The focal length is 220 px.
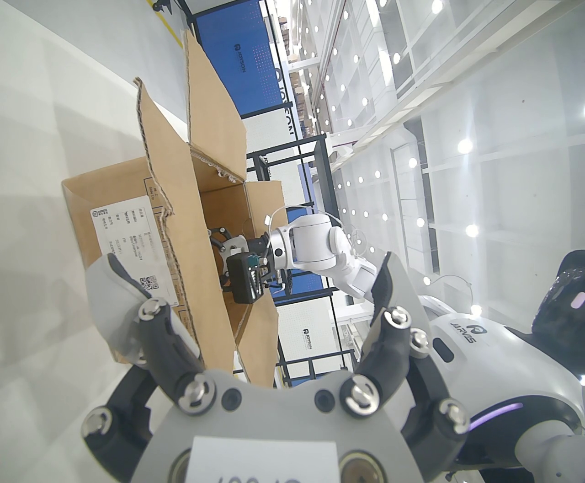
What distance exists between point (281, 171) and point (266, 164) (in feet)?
6.079

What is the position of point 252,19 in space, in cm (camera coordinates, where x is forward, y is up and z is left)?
(275.6, 303.7, 37.1)

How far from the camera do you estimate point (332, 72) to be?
5927 mm

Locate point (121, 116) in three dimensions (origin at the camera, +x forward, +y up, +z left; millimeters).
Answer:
(357, 221, 270)

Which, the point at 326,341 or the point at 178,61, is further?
the point at 326,341

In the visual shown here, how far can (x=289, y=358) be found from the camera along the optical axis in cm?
368.0

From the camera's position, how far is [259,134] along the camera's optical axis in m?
3.056

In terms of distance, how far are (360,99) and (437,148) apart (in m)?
2.445

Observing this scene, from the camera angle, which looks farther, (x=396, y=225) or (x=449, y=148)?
(x=396, y=225)

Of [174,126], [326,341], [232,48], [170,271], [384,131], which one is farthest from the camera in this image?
[384,131]

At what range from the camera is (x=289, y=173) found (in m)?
3.127

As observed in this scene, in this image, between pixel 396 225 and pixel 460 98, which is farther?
pixel 396 225

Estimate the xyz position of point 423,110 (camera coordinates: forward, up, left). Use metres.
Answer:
(4.304, 2.780, -2.963)

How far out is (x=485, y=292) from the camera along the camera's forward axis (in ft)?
13.271

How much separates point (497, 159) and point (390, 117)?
2.092m

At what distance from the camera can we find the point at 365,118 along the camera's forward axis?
5464mm

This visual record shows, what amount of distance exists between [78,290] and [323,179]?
1073 mm

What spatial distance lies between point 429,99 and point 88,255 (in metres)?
5.702

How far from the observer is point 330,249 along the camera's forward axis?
1.324 ft

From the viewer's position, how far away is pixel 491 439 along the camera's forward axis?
0.319 metres

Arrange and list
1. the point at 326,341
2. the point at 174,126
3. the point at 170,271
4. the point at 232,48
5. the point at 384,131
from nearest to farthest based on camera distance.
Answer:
1. the point at 170,271
2. the point at 174,126
3. the point at 232,48
4. the point at 326,341
5. the point at 384,131

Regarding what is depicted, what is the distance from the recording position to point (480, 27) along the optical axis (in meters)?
2.629

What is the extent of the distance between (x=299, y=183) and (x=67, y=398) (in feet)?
10.411
